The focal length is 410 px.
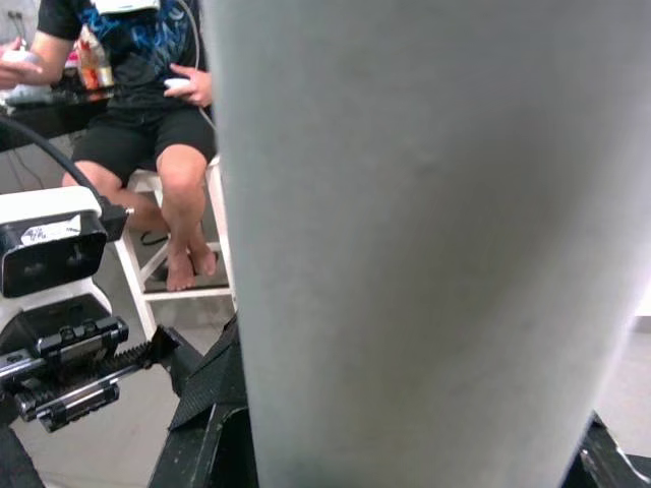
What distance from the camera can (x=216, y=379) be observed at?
68 millimetres

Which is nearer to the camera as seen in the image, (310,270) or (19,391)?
(310,270)

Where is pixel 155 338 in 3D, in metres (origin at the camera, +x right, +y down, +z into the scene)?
(-0.092, 0.053, 0.224)

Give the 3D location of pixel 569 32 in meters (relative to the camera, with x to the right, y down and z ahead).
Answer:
(0.022, -0.018, 0.036)

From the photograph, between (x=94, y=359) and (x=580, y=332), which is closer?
(x=580, y=332)

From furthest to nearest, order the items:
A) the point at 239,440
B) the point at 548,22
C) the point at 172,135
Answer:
the point at 172,135
the point at 239,440
the point at 548,22

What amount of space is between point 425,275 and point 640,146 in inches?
0.96

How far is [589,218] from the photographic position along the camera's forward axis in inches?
1.68

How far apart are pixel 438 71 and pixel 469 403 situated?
3.9cm

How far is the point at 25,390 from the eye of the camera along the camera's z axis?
0.190 meters

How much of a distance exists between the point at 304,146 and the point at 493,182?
0.77 inches

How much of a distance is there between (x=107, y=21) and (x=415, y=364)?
1.202 metres

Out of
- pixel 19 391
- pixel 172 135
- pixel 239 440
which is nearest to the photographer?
pixel 239 440

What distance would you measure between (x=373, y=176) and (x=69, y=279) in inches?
7.97

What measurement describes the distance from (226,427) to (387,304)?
0.110 feet

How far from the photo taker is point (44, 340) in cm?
19.1

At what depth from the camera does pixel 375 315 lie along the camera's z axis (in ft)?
0.158

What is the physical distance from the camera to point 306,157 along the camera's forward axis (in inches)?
1.73

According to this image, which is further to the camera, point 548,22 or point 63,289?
point 63,289

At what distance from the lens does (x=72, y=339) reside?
19.5 cm

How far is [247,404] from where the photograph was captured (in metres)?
0.064

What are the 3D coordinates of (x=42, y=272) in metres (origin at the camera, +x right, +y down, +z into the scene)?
(-0.129, 0.015, 0.189)

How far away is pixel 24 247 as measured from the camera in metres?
0.175
